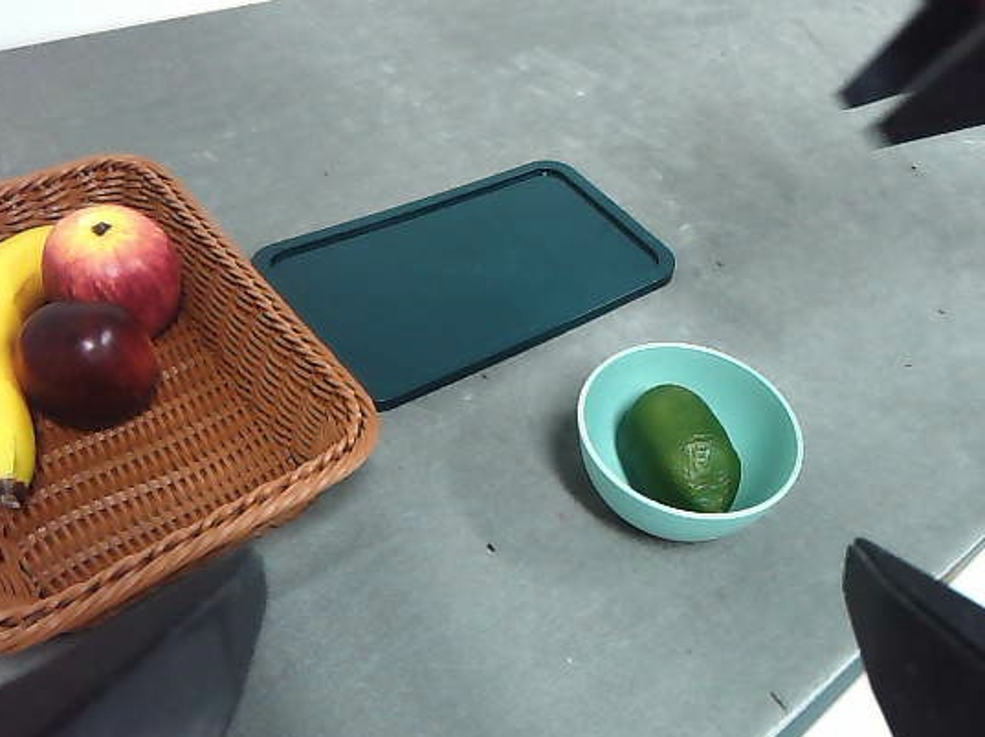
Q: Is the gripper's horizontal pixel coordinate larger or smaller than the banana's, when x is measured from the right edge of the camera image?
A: smaller
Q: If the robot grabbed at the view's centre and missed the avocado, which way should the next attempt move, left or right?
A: right
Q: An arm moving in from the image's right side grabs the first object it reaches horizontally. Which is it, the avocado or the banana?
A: the avocado
